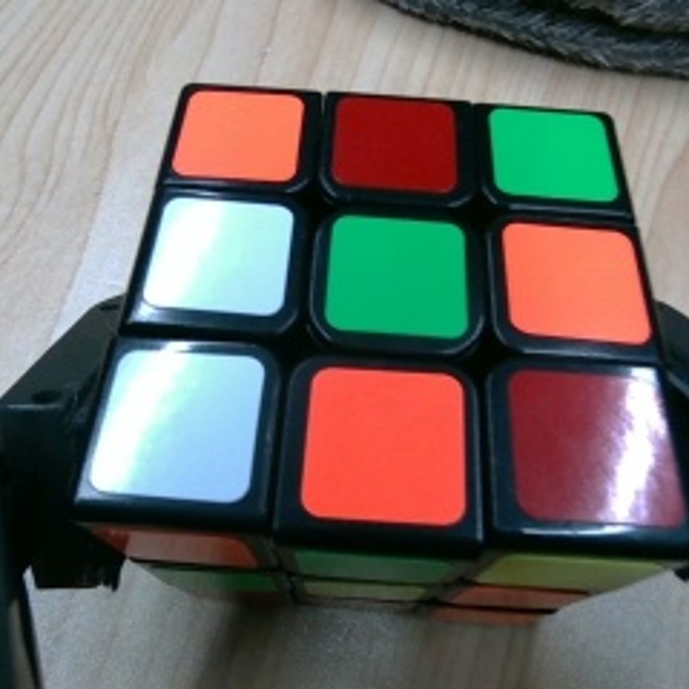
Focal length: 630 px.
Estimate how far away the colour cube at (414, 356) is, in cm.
6.8
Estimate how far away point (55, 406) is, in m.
0.069
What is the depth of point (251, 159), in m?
0.080
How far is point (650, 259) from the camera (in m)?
0.139
